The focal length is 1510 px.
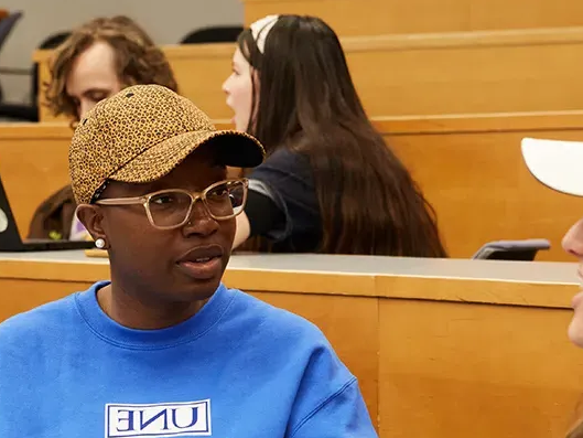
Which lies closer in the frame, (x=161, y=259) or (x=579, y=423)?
(x=579, y=423)

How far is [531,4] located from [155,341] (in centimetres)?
362

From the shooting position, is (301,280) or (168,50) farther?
(168,50)

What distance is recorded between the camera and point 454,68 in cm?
458

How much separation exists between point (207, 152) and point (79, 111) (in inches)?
85.8

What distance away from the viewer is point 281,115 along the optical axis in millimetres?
3379

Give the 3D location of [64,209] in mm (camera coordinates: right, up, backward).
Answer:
(-600, 26, -3969)

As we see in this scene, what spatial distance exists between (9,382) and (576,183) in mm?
793

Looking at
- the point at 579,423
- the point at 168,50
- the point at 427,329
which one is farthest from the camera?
the point at 168,50

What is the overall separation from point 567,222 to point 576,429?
8.29ft

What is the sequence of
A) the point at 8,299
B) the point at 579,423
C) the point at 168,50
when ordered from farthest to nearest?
the point at 168,50
the point at 8,299
the point at 579,423

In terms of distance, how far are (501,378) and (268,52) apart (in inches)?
48.7

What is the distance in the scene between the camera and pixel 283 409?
5.61 feet

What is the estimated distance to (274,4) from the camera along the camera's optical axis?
5529mm

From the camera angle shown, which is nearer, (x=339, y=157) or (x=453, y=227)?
(x=339, y=157)

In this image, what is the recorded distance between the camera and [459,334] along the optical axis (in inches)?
95.4

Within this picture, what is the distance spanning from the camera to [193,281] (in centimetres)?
177

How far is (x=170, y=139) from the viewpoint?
1.76 m

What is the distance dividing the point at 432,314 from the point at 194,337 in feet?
2.46

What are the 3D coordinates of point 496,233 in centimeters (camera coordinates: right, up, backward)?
(52, -4, -386)

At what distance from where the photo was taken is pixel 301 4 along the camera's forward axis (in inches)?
216

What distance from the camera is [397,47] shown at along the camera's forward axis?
4.67 m

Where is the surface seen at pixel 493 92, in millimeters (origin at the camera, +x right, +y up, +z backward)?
(599, 376, -4518)
